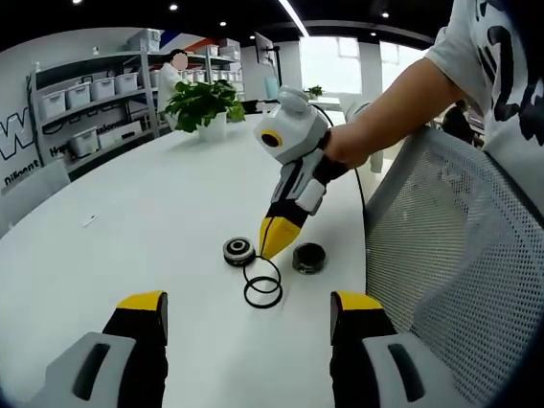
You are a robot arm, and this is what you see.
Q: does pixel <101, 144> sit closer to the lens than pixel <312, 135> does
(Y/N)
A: N
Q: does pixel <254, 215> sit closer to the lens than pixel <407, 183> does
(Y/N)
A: N
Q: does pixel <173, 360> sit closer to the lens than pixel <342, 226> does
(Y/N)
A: Y
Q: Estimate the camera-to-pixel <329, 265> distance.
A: 25.2 cm
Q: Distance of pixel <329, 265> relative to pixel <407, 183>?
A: 18.6 cm
